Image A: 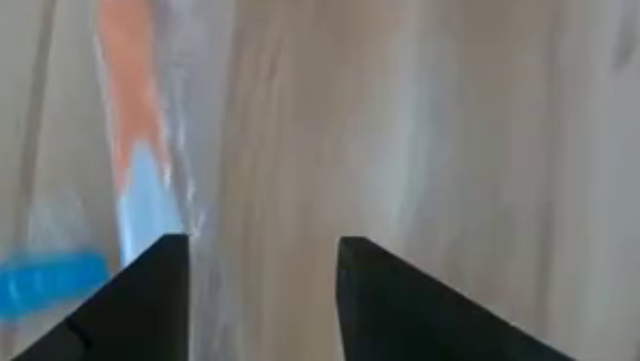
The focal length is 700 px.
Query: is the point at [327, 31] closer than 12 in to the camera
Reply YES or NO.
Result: YES
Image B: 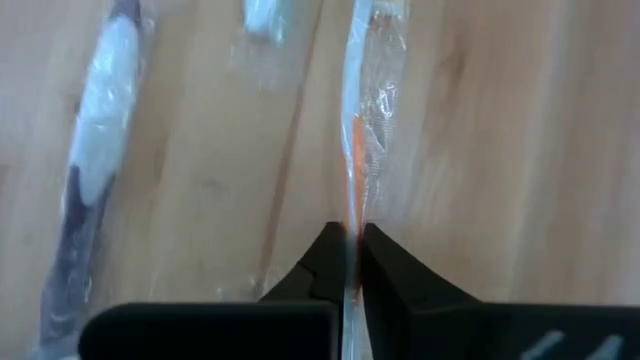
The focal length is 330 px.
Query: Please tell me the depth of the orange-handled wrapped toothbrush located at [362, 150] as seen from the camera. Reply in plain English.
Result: Depth: 4.5 in.
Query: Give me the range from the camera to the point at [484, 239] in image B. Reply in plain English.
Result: Roughly 4.6 in from the viewpoint.
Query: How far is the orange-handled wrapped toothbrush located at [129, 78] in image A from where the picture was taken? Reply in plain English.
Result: It's roughly 6.3 in from the lens.
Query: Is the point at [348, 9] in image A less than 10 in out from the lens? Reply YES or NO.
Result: YES
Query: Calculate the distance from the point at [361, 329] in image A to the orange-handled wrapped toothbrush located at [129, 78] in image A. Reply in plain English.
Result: ~3.7 in
